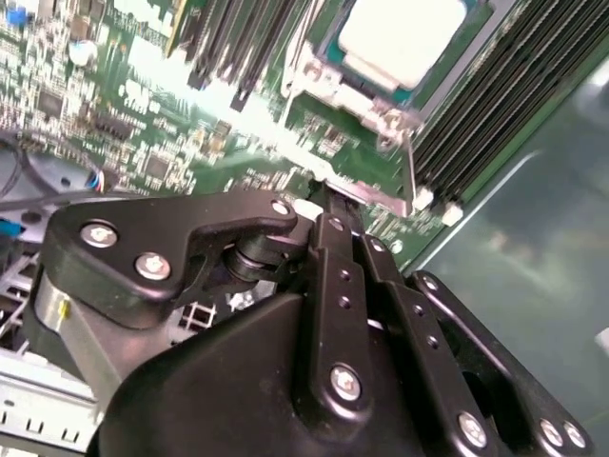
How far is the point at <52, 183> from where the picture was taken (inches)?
I'd say 9.0 inches.
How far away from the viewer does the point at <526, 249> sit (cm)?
Maybe 17.5 centimetres.
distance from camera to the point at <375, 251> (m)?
About 0.126 metres.
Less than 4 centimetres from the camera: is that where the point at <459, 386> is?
no
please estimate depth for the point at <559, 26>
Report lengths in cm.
16.5 centimetres, roughly.
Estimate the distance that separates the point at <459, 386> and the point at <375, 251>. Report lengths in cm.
About 5.6 centimetres apart.
